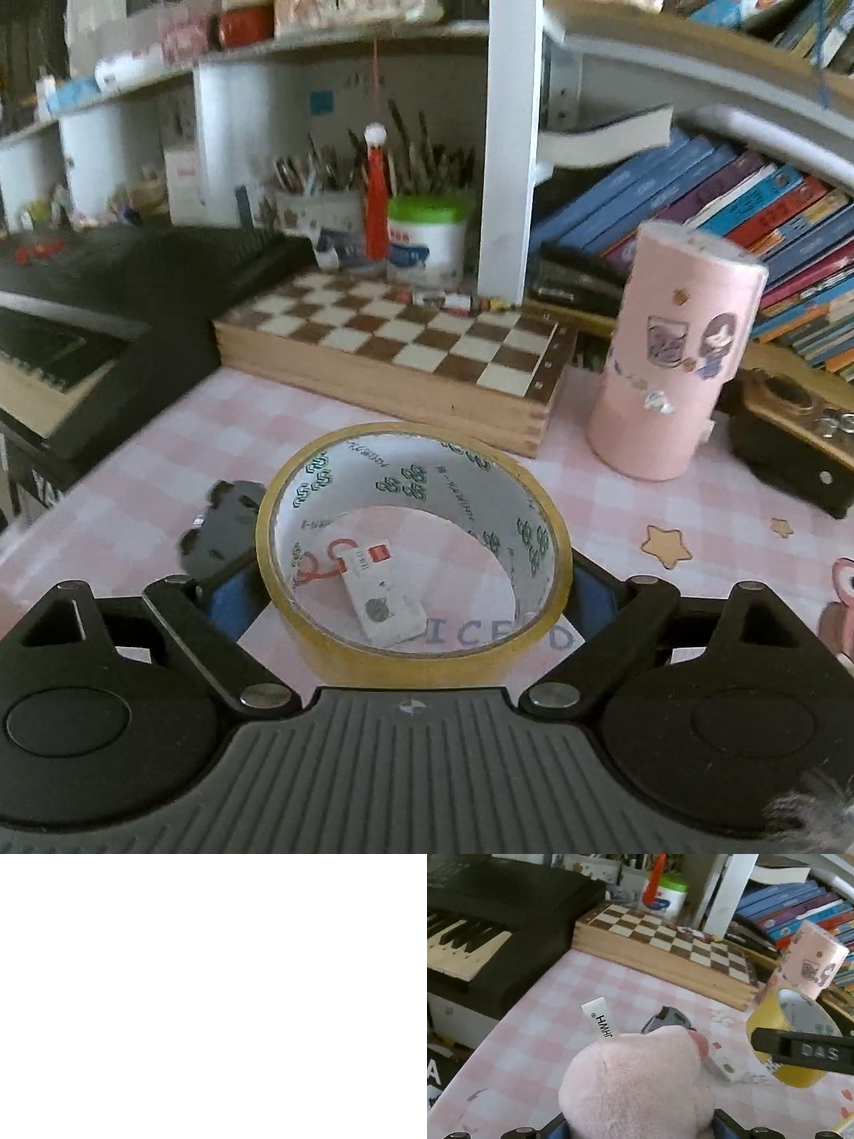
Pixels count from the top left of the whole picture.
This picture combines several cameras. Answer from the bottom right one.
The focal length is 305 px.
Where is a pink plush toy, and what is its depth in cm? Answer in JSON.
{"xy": [635, 1110], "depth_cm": 11.3}
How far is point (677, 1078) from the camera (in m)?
0.12
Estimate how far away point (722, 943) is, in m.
0.50
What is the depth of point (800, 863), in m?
0.46
